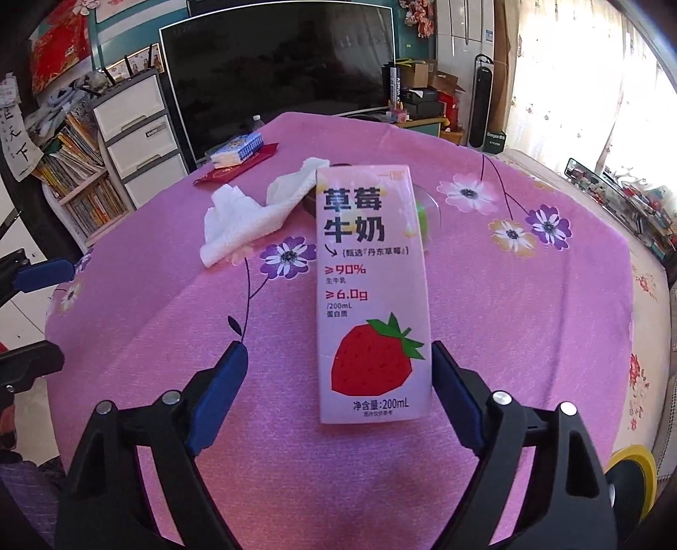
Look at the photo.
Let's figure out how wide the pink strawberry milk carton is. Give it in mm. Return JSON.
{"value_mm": 47}
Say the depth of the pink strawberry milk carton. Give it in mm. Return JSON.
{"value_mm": 107}
